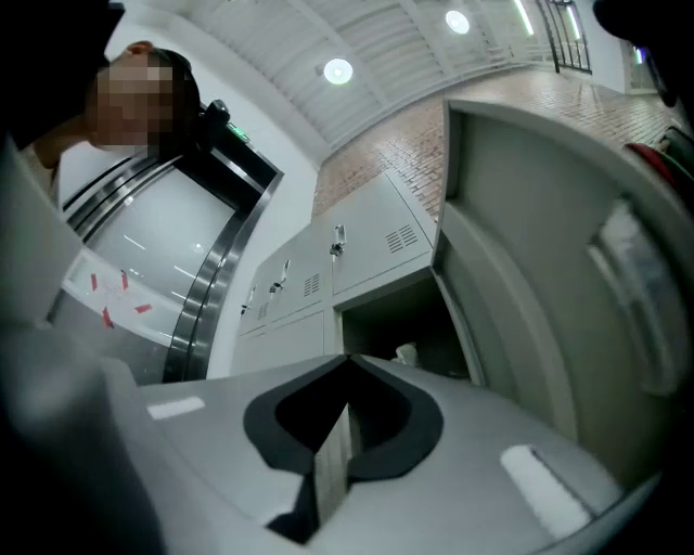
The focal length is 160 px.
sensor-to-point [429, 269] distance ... 28.2 cm.
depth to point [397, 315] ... 37.7 cm.
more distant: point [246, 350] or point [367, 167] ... Point [367, 167].
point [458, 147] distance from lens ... 11.3 cm.
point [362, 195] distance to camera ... 54.7 cm.
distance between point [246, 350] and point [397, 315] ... 57.7 cm.
